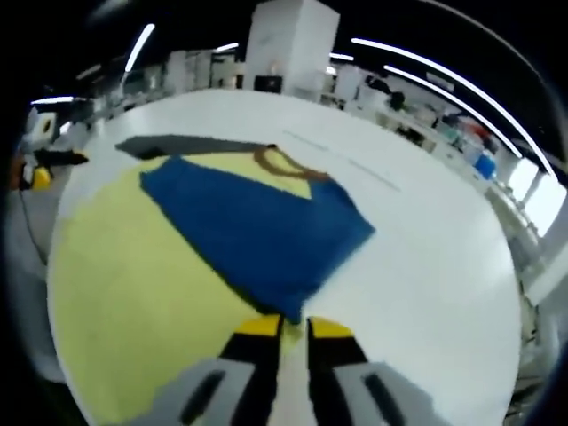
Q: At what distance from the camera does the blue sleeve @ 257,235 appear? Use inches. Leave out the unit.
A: 7.0
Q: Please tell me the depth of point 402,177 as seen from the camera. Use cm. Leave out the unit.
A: 35.6
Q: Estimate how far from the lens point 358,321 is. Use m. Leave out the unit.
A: 0.136
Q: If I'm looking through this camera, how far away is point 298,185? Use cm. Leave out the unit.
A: 24.9
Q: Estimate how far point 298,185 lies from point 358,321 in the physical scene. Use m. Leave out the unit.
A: 0.183
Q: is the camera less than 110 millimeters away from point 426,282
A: No
